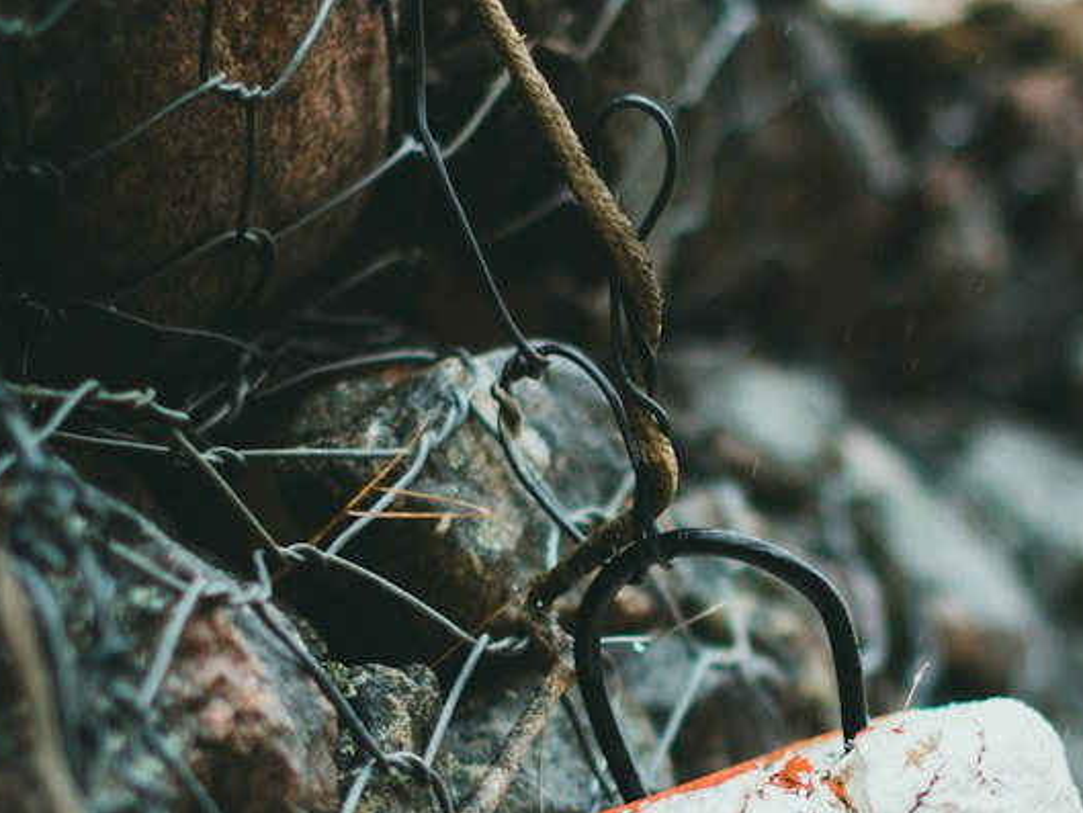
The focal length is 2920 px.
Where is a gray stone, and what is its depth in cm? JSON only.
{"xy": [451, 478], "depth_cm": 65.1}
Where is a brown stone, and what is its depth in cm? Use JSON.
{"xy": [232, 33], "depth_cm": 60.3}
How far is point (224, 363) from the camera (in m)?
0.640
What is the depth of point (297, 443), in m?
0.640
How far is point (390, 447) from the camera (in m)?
0.645
